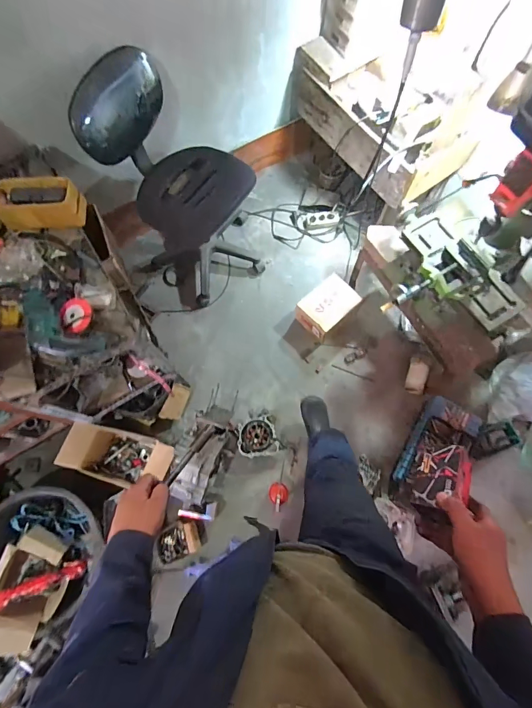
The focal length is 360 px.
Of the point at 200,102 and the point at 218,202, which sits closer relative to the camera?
the point at 218,202

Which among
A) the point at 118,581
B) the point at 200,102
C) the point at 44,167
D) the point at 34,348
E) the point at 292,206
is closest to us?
the point at 118,581

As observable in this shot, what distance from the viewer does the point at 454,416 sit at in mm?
1464

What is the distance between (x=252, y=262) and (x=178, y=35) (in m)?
0.90

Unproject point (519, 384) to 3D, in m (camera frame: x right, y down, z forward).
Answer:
(1.059, 0.127, 1.502)

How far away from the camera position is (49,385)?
97.7 cm

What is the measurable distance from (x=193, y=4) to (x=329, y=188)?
0.91 metres

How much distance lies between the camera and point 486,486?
1643 millimetres

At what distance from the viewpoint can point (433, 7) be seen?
0.74 meters

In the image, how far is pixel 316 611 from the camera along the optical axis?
0.996 ft

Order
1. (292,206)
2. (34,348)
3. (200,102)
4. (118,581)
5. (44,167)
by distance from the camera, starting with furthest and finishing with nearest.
1. (292,206)
2. (200,102)
3. (44,167)
4. (34,348)
5. (118,581)

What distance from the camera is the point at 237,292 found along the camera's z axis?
1.82 meters

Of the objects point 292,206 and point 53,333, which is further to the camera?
point 292,206

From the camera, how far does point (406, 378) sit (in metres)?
1.64

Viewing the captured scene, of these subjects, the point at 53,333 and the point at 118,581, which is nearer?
the point at 118,581

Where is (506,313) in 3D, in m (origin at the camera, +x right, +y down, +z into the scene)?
(0.781, -0.131, 1.168)

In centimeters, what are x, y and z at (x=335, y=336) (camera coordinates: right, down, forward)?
(32.0, -8.0, 165.7)

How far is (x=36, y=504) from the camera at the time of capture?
4.592 feet

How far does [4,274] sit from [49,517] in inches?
37.50

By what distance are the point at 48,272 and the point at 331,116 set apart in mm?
1369

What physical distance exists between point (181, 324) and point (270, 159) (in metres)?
1.02

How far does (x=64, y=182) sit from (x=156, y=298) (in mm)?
836

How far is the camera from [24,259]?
1.05 metres
